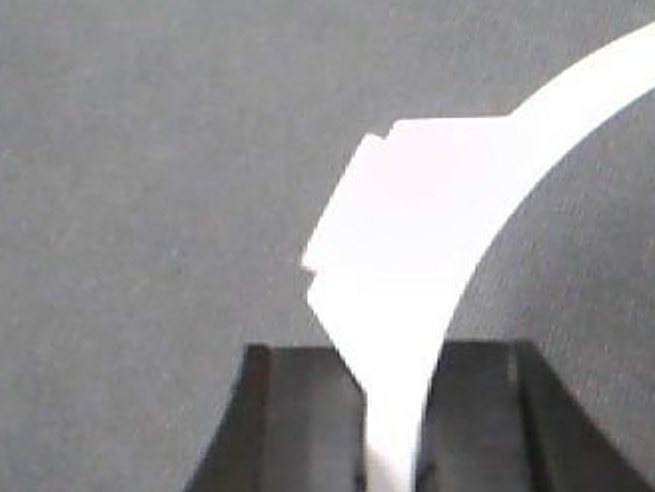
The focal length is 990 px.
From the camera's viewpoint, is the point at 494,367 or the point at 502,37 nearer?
the point at 494,367

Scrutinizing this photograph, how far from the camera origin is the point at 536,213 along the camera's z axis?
1.280ft

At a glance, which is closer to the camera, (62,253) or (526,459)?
(526,459)

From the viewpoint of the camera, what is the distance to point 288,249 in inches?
16.02

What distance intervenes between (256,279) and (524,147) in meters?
0.295

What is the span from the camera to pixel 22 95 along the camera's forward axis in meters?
0.470

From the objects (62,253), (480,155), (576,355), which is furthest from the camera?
(62,253)

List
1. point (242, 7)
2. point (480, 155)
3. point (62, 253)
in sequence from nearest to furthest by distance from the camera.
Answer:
point (480, 155), point (62, 253), point (242, 7)

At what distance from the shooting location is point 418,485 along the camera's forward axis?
97 millimetres

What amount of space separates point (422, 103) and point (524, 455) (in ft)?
1.117

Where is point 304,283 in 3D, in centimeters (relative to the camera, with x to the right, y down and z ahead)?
(-0.9, 1.5, 40.1)

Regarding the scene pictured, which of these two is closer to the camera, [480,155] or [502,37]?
[480,155]

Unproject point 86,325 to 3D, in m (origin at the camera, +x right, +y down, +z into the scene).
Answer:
(-0.096, 0.031, 0.410)

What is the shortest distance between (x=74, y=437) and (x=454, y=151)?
302mm

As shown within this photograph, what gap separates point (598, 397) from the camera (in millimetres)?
355

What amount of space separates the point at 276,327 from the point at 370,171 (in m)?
0.267

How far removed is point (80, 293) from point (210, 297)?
0.181ft

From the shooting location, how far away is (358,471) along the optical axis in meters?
0.095

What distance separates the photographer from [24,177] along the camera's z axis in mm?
448

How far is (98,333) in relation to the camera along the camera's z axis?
0.407m

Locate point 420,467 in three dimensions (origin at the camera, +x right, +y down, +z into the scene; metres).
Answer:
(0.009, 0.021, 0.098)

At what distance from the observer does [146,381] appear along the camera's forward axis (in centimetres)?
39.4

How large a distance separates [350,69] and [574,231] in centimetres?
12.6
